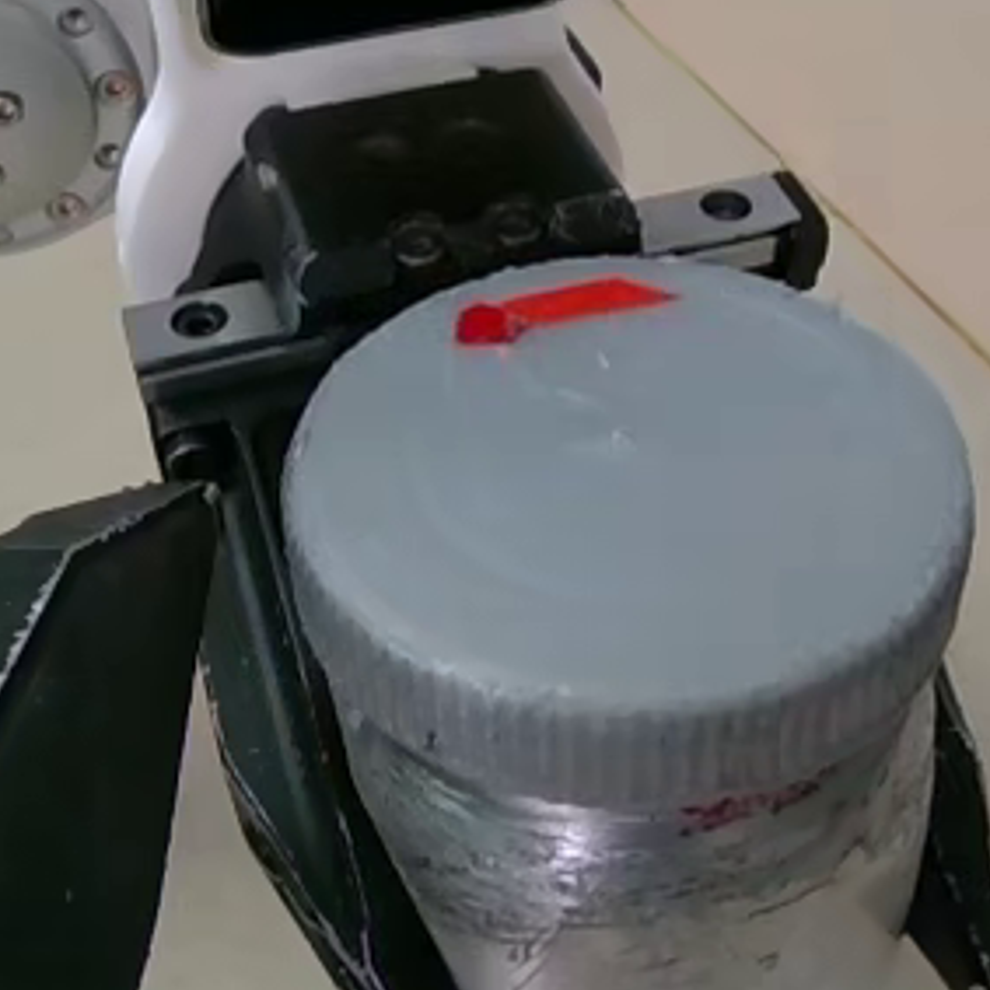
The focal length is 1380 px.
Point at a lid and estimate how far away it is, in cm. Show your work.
Location: (631, 557)
Edges: (292, 533), (970, 533)
Apparent size = 970 − 292 = 678 px
True size ≈ 4.6 cm
Depth = focal length × true size / apparent size = 1380 × 4.6 / 678 = 9.4 cm
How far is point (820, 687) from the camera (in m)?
0.08
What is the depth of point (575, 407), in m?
0.10
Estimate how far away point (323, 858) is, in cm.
10.8
